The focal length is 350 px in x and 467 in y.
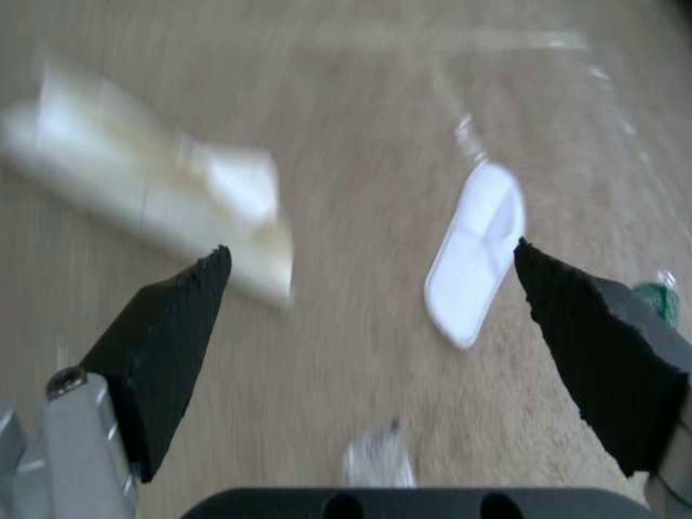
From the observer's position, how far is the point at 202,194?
12.76 inches

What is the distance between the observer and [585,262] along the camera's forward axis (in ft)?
1.831

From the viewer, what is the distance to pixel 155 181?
30.7 centimetres
